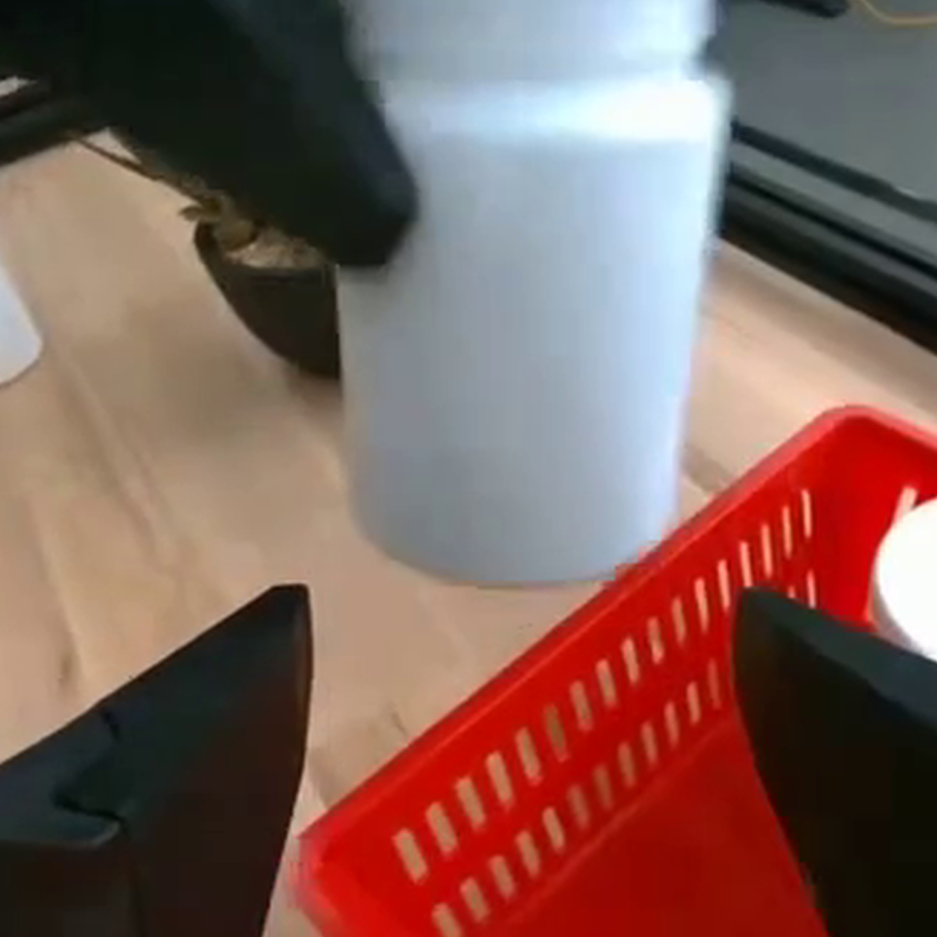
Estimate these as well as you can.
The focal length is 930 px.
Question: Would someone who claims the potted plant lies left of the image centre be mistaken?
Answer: no

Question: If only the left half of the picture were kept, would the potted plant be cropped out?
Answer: no

